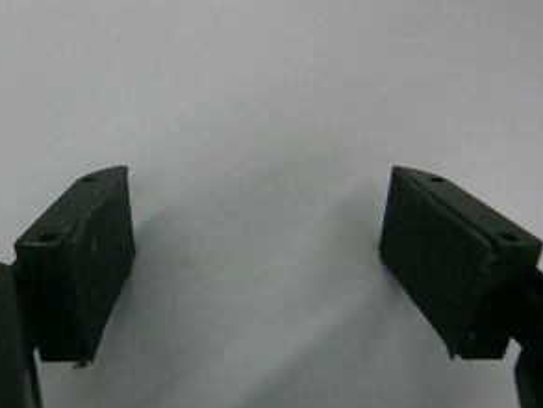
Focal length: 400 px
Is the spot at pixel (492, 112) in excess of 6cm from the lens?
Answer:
yep
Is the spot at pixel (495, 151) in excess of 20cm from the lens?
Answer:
nope
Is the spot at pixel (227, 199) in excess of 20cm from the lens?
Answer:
nope
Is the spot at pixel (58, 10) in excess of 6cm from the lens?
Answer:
yep
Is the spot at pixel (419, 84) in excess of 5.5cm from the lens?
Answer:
yep
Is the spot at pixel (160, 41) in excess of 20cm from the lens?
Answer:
nope
